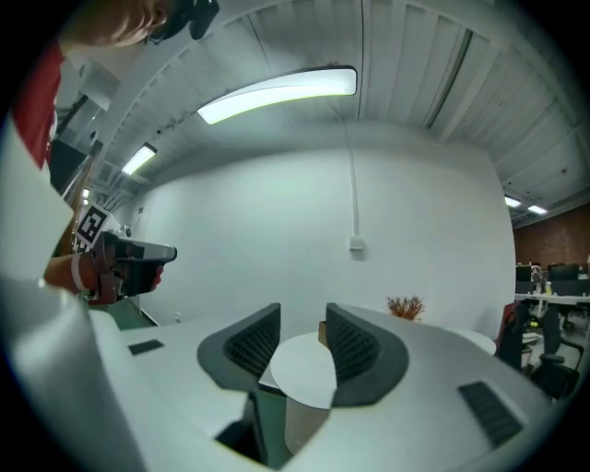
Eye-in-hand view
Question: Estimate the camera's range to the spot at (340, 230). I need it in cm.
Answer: 98.9

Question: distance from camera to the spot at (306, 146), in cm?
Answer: 120.6

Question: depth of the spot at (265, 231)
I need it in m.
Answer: 1.108

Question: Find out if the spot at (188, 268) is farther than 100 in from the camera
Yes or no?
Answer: no

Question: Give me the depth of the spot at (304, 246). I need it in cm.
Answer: 101.9

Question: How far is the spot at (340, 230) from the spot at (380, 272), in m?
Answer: 0.409

